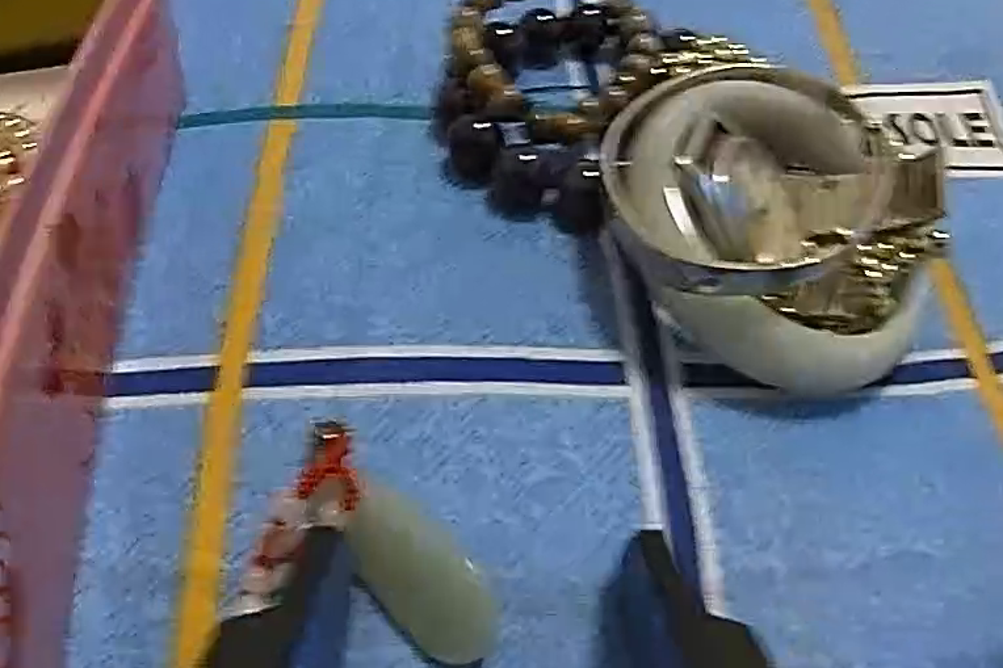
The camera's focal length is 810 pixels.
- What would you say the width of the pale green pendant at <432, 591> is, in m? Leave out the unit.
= 0.015
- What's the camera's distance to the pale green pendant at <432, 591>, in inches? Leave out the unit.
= 4.7
